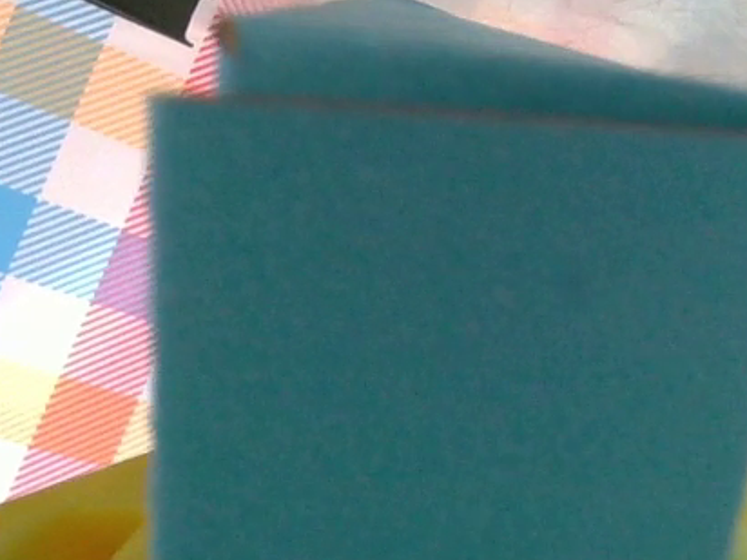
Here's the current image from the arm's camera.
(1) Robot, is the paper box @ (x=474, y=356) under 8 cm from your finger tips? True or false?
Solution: True.
